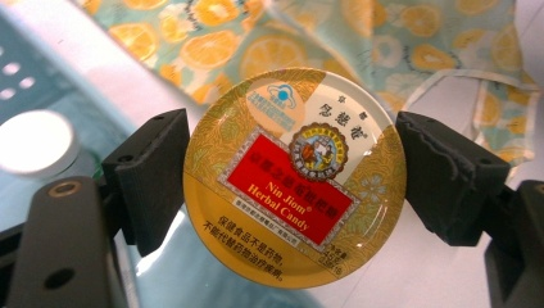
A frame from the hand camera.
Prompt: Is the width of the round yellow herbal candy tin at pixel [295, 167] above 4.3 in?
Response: No.

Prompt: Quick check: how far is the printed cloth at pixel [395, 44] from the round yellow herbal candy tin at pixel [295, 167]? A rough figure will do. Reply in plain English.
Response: My estimate is 12 in.

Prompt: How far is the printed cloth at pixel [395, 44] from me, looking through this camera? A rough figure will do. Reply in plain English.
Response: Approximately 12 in.

